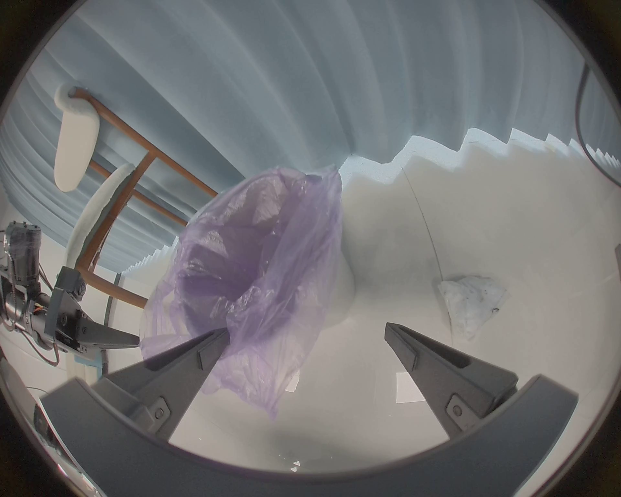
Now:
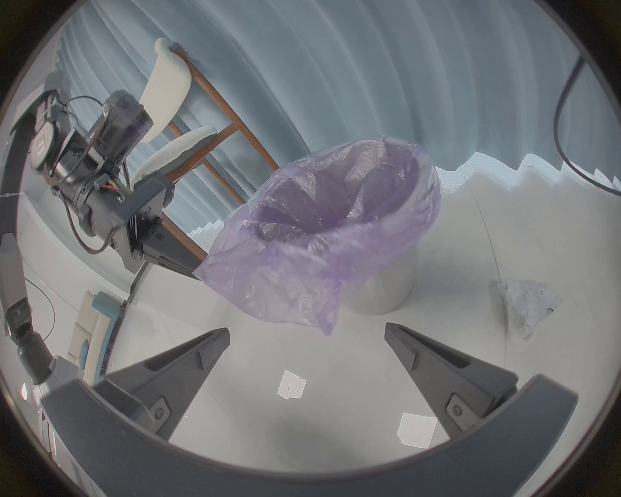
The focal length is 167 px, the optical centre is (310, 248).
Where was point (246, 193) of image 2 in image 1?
[185, 214]
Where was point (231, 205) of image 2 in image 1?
[173, 229]
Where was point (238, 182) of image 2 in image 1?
[174, 206]
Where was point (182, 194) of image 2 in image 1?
[123, 230]
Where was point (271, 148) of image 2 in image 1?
[195, 169]
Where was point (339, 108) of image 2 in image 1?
[256, 114]
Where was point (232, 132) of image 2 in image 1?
[150, 162]
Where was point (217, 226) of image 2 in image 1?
[166, 252]
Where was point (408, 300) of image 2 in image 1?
[352, 310]
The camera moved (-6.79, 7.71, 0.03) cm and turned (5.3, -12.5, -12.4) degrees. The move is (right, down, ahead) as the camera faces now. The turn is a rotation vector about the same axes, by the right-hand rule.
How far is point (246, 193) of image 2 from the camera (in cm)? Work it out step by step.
Same point in image 1: (185, 214)
Lens distortion: too large to triangulate
Depth by eye: about 78.3 cm
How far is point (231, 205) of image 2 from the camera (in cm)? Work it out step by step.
Same point in image 1: (173, 229)
Lens distortion: too large to triangulate
Depth by eye: about 82.9 cm
